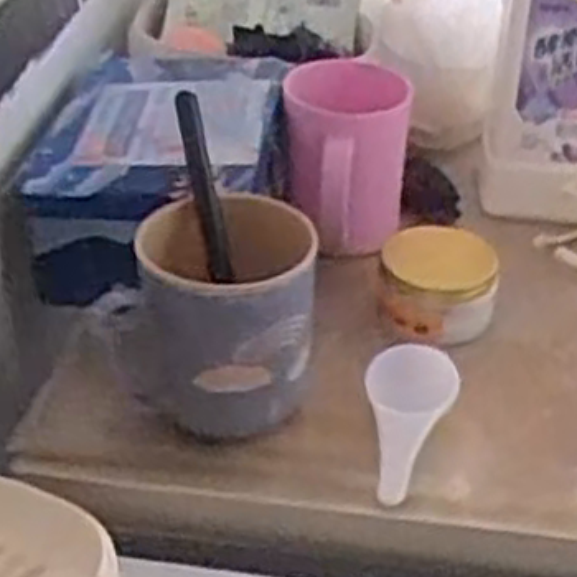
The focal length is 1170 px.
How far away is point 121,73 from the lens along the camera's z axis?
74.4 cm

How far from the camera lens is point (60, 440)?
1.935ft

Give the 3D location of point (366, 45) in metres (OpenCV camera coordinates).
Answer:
(0.058, -0.179, 0.860)

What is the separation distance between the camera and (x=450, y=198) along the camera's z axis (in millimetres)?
782

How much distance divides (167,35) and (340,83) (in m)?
0.16

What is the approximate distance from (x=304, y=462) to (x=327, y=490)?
0.02m

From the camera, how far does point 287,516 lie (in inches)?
22.33

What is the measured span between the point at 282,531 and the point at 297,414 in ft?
0.21

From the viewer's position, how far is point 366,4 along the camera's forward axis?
2.850 feet

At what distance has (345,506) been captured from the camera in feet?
1.84

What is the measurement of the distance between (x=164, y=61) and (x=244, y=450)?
0.912 ft

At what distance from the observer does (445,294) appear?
2.134ft

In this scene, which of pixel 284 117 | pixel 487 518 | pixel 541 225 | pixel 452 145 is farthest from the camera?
pixel 452 145

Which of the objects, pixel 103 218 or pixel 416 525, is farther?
pixel 103 218

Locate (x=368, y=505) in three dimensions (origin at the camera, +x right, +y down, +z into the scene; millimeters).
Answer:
(38, 104, 559)

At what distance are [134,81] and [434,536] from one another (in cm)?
34.8

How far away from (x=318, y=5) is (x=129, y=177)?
284 mm

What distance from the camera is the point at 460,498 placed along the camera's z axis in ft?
1.84

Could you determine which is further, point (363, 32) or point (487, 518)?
point (363, 32)

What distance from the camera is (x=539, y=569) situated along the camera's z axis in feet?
1.85

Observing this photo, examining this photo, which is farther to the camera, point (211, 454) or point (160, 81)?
point (160, 81)

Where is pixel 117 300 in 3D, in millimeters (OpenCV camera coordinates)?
(-78, 6, 551)

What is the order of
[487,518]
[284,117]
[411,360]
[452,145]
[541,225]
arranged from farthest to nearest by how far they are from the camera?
1. [452,145]
2. [541,225]
3. [284,117]
4. [411,360]
5. [487,518]
